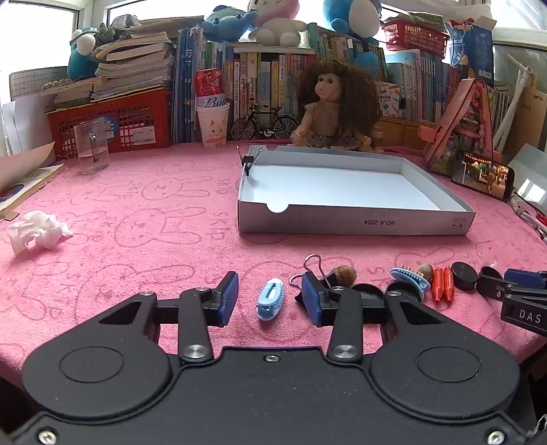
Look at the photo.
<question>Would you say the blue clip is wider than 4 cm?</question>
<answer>no</answer>
